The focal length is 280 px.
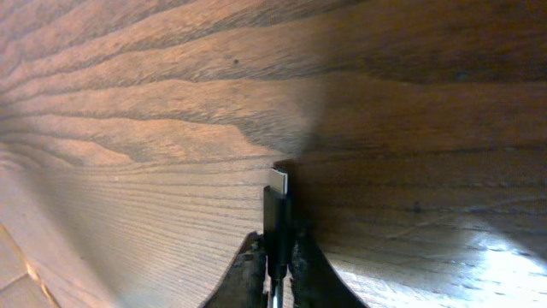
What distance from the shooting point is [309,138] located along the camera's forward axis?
0.075 metres

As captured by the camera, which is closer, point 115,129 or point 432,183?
point 432,183

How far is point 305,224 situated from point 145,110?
0.255 ft

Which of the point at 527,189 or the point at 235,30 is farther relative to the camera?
the point at 235,30

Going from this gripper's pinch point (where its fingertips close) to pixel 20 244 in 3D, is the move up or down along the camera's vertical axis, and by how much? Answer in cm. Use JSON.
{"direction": "down", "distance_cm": 14.8}

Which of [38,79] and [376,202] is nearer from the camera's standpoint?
[376,202]

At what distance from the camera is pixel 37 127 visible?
195 millimetres

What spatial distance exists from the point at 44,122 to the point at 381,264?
21.8cm

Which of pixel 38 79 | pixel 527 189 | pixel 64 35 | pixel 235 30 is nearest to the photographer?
pixel 527 189

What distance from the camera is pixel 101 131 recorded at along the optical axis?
0.471 feet

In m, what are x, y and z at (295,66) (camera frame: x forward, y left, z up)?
(0.069, -0.006, 0.021)

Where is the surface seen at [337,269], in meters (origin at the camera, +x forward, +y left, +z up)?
(0.091, -0.022, -0.038)

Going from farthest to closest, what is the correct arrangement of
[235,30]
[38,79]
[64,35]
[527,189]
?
[38,79] → [64,35] → [235,30] → [527,189]

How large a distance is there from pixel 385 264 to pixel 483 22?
6.3 cm

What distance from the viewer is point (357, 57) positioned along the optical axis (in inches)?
2.38

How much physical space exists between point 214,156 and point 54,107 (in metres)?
0.129

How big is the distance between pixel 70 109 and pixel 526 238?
195mm

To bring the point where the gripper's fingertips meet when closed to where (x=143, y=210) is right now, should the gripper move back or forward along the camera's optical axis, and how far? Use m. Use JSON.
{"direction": "forward", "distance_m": 0.062}

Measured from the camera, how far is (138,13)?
9.1 cm

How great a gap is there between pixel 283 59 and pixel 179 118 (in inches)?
1.99

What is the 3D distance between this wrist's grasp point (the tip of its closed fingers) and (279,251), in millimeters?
11

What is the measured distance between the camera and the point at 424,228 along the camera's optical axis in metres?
0.068

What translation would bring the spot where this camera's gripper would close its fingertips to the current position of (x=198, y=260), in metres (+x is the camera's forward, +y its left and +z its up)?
(0.049, 0.037, -0.021)

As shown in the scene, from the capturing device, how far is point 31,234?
0.415 meters

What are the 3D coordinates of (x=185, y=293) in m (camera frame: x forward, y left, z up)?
(0.174, 0.054, -0.089)

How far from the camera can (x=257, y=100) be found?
0.261 feet

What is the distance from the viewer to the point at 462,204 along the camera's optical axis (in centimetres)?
6.1
